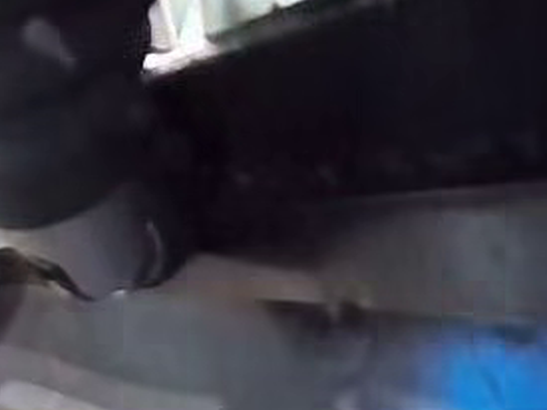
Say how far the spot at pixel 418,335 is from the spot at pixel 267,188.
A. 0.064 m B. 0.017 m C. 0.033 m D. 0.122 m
C
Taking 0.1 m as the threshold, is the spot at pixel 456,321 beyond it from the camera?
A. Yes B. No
B
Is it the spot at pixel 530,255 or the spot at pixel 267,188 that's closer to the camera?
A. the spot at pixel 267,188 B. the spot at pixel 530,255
B
